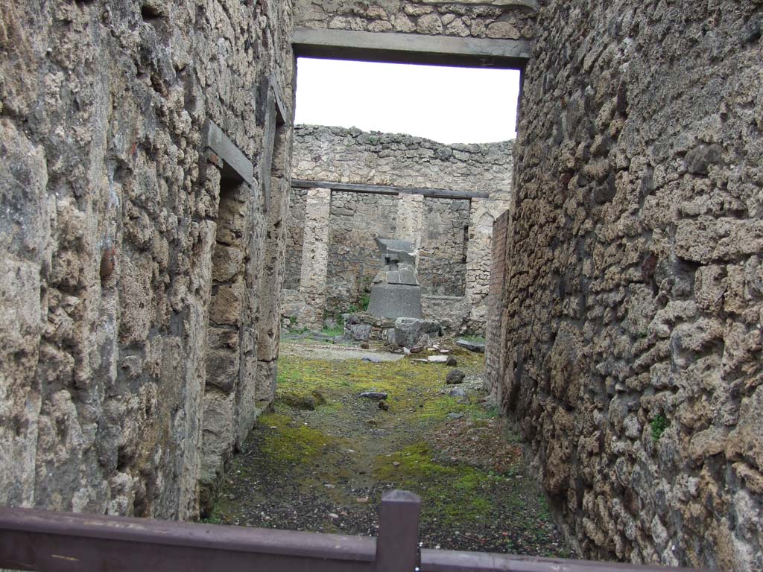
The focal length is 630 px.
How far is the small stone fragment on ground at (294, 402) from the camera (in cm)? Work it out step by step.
Opposite edges: (277, 399), (316, 403)
Real size ≈ 38.4 cm
Size in pixels = √((316 − 277)² + (403 − 399)²) = 39 px
Distance = focal length × real size / size in pixels = 630 × 38.4 / 39 = 620.3 cm
